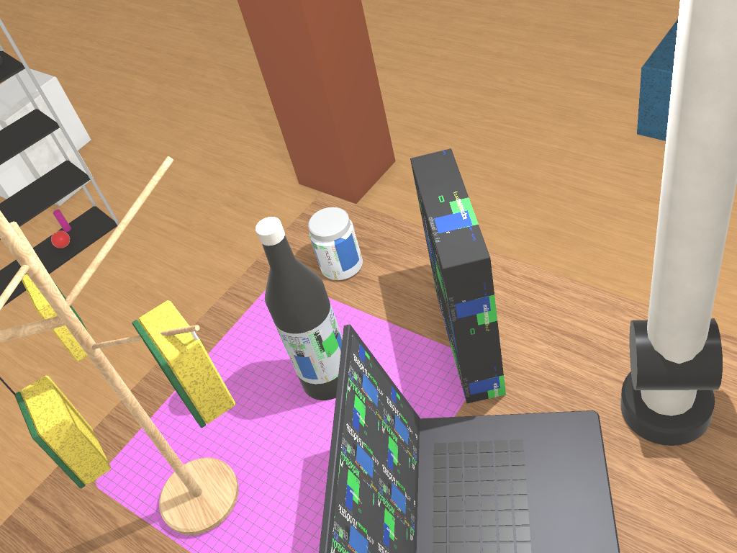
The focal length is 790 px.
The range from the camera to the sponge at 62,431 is 78.1 cm.
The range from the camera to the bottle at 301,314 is 95.8 cm.
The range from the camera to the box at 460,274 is 86.4 cm.
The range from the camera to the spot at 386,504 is 86.4 cm.
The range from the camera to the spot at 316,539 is 95.6 cm.
